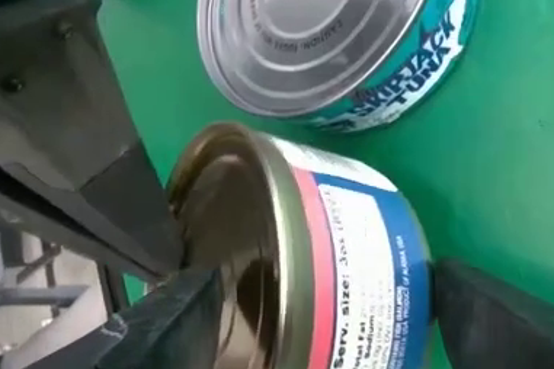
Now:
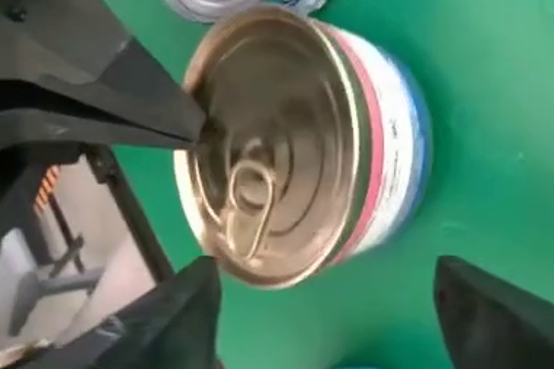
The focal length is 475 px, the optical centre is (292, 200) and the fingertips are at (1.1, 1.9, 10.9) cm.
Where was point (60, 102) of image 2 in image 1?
[25, 193]
